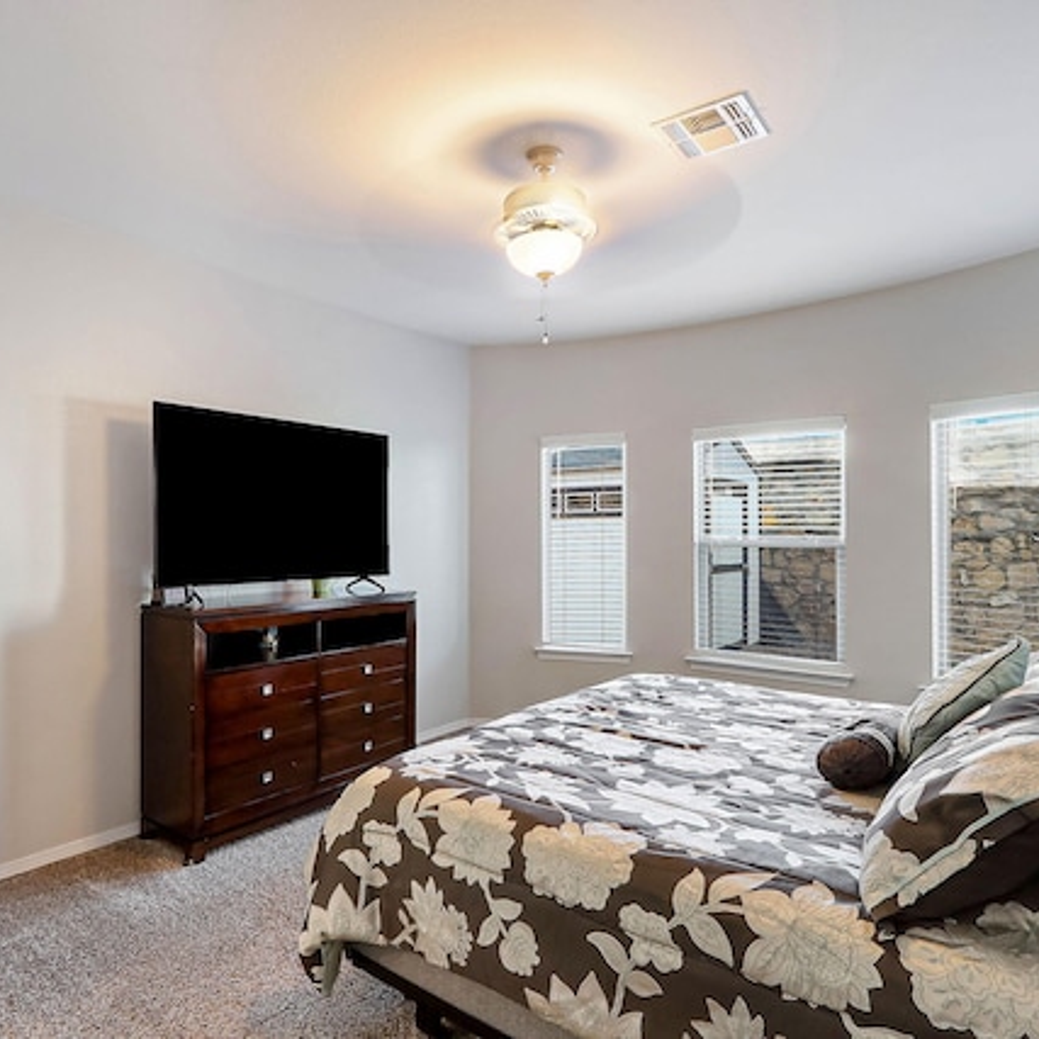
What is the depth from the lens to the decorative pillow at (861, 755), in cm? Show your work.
Edges: (814, 756), (897, 756)
True size across the line of sight ~ 22.4 cm
Size in the image = 897 - 814 = 83 px
Focal length ~ 710 px
Distance from the camera = focal length * true size / size in the image = 710 * 22.4 / 83 = 191.6 cm
